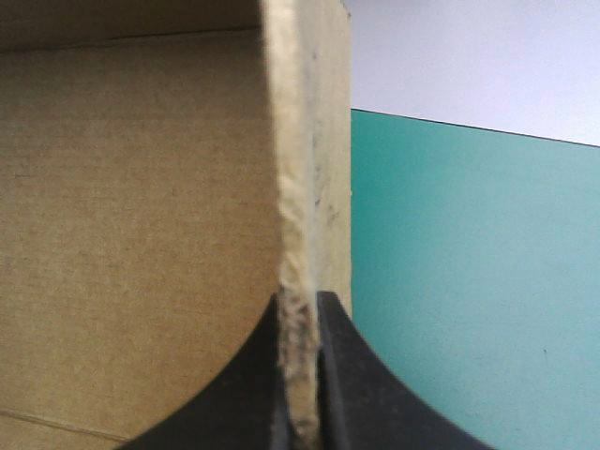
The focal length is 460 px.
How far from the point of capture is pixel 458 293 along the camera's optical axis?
42.9 cm

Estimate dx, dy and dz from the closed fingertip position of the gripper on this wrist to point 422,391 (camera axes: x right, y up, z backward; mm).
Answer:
(104, -129, -276)

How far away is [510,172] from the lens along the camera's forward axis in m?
0.47

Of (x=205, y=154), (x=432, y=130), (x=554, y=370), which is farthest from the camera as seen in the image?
(x=432, y=130)

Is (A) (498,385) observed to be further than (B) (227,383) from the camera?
Yes

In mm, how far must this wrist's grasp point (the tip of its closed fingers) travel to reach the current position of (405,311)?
335

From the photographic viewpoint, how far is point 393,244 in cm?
47.1

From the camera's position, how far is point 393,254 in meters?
0.47

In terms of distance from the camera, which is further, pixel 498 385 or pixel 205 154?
pixel 498 385

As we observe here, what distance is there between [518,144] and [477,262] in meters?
0.14

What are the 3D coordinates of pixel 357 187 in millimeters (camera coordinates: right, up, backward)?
(66, 17, -516)

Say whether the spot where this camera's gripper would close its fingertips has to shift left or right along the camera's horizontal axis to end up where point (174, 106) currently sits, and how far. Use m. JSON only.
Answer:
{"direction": "left", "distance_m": 0.057}

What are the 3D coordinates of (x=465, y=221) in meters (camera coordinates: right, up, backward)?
(0.164, -0.018, -0.459)

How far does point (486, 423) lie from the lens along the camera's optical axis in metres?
0.37

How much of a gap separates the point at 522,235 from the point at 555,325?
0.278 ft

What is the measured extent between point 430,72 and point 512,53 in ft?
0.30

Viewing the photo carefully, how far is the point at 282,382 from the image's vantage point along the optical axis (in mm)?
78

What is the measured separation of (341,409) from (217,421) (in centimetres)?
1.8

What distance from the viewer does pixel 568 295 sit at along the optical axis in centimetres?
40.1

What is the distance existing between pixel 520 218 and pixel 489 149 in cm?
8.5

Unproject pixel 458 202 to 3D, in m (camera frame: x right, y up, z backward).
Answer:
(0.162, 0.001, -0.471)

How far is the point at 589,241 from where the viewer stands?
41.7 cm

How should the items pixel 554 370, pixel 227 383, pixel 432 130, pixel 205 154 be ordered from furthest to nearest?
pixel 432 130 → pixel 554 370 → pixel 205 154 → pixel 227 383

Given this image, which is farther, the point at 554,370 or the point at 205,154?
the point at 554,370

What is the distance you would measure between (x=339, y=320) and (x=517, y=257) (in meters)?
0.38

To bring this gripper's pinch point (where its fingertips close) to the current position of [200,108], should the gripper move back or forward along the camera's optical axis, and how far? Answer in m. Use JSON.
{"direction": "forward", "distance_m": 0.083}

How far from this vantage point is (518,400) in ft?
1.23
